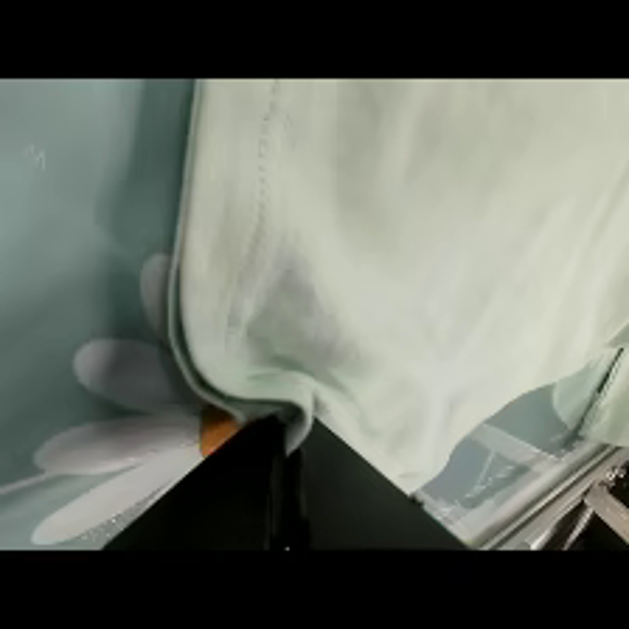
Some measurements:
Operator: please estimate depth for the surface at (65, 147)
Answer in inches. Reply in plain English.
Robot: It's roughly 3.8 inches from the lens.
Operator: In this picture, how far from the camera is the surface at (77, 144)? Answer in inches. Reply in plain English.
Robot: 3.8 inches.
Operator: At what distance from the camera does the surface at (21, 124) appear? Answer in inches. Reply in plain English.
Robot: I'd say 3.5 inches.
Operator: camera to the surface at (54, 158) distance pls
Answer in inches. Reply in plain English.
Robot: Looks like 3.8 inches.
